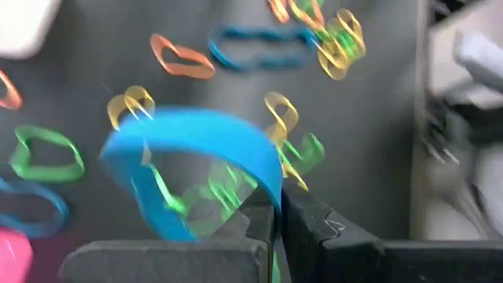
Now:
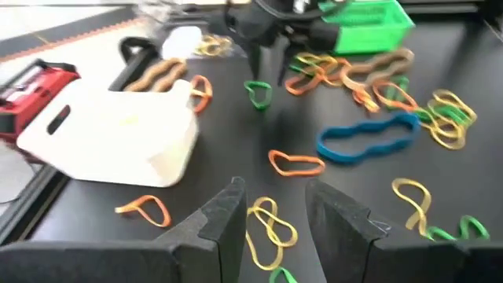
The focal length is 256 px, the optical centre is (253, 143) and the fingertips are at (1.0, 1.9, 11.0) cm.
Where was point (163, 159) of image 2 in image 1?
out of view
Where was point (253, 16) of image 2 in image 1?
out of view
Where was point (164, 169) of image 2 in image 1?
out of view
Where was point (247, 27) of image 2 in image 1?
out of view
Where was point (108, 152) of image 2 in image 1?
out of view
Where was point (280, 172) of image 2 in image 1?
[164, 67]
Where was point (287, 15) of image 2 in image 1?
out of view
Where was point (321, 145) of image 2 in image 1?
[214, 47]
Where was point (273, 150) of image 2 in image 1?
[159, 36]
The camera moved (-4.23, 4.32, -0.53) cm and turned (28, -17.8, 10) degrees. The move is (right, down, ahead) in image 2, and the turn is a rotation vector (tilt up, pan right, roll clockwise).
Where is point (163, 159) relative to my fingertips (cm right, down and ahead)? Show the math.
In image 1: out of view, so can't triangulate
Depth by eye ≈ 30.4 cm
Right of the camera = (x - centre x) · depth / focal length = (163 - 253) · 30.4 / 256 = -10.7 cm
Down from the camera = (y - centre y) · depth / focal length = (159 - 143) · 30.4 / 256 = 1.9 cm
From the fingertips = (right, down, depth) - fingertips = (-10.7, 1.9, 30.4) - (1.0, 1.9, 11.0) = (-11.7, 0.0, 19.4) cm
Between the fingers? no
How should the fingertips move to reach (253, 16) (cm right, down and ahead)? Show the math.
In image 1: out of view, so can't triangulate
Depth by eye ≈ 29.3 cm
Right of the camera ≈ 0.0 cm
Down from the camera ≈ -14.8 cm
From the fingertips = (right, down, depth) - fingertips = (0.0, -14.8, 29.3) - (1.0, 1.9, 11.0) = (-1.0, -16.7, 18.3) cm
Between the fingers? no
